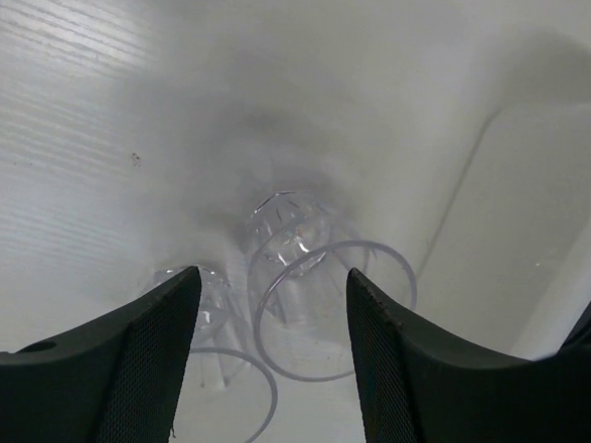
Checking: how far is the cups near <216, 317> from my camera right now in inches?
10.9
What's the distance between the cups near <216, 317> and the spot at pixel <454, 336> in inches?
8.5
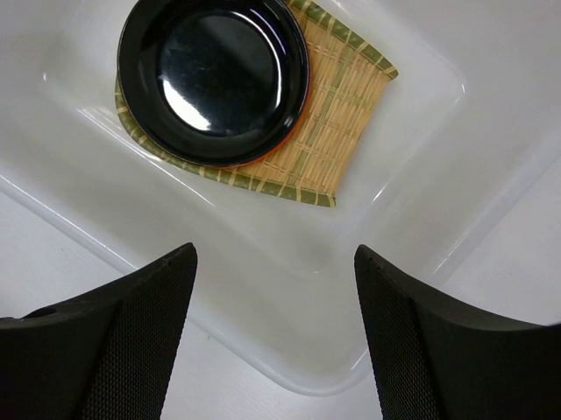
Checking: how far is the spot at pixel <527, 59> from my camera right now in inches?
9.4
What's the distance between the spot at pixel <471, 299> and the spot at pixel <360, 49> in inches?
10.6
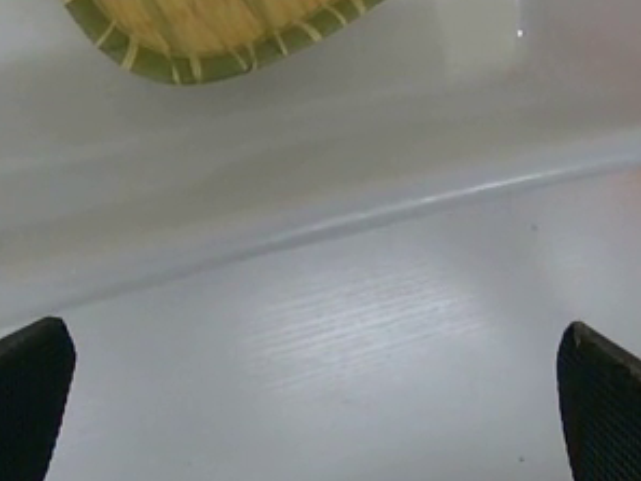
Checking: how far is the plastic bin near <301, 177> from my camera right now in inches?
13.1
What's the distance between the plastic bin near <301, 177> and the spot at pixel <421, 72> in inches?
5.6
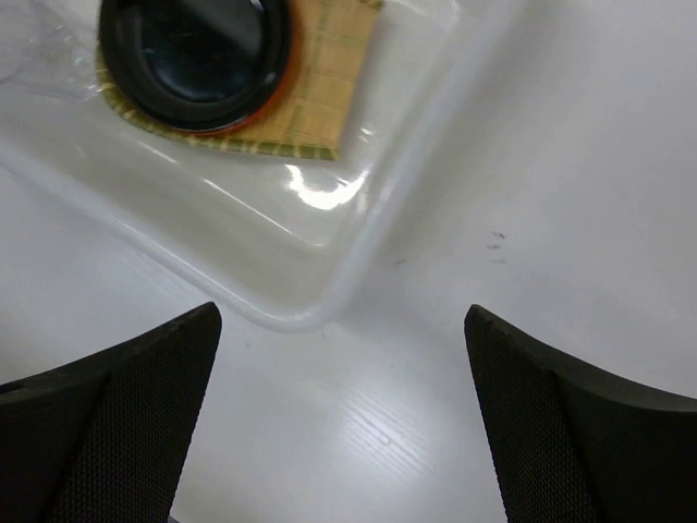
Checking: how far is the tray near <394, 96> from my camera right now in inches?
14.0
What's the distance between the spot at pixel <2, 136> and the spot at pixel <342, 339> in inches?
11.1
